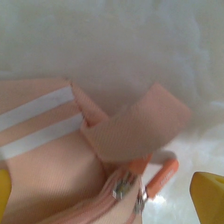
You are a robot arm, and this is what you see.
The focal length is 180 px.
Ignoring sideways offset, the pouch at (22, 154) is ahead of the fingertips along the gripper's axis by 0.3 in.
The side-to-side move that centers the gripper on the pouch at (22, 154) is 1.6 in to the left.
